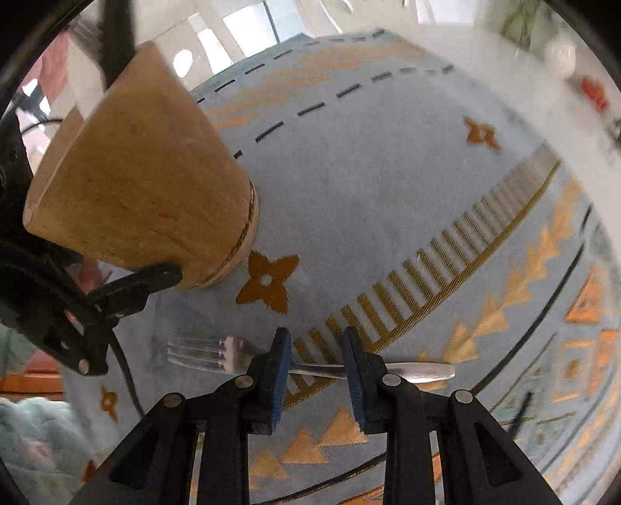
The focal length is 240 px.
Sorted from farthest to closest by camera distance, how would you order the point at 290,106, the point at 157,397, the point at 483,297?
the point at 290,106 > the point at 157,397 > the point at 483,297

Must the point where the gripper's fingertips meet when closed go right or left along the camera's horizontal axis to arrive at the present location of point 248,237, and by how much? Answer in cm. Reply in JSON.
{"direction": "left", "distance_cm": 3.9}

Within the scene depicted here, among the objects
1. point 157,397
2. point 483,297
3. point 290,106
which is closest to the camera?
point 483,297

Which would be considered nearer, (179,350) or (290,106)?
(179,350)

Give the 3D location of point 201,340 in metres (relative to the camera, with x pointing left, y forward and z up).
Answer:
(0.070, 0.136, -0.041)

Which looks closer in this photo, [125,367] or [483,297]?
[483,297]

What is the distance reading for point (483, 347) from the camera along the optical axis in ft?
0.346

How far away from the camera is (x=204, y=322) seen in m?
0.139

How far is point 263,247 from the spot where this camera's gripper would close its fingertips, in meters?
0.063

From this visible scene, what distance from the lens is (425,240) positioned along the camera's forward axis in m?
0.125

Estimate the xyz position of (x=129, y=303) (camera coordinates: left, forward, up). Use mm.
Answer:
(88, 90, -14)

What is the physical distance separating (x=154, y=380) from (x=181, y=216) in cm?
12.9

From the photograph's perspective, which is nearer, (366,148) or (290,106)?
(366,148)

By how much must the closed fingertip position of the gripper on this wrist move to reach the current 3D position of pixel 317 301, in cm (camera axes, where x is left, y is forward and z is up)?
(-0.2, 0.0, 2.2)

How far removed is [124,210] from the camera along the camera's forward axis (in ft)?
0.205

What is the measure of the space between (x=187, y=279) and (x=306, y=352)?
7.7 cm

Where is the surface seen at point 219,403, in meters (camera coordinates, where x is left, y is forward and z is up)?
(0.030, 0.065, -0.042)

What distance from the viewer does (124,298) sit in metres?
0.088

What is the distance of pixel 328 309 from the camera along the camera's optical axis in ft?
0.417

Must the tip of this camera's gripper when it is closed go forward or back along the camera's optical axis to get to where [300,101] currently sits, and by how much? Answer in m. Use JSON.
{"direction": "forward", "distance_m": 0.039}

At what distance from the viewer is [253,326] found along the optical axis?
5.22 inches

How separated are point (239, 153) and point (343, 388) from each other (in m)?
0.181

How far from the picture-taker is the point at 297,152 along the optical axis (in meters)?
0.155

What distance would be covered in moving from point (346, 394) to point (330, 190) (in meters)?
0.120

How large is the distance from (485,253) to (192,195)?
0.159 metres

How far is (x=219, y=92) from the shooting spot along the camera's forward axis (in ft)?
0.645

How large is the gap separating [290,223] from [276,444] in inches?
5.27
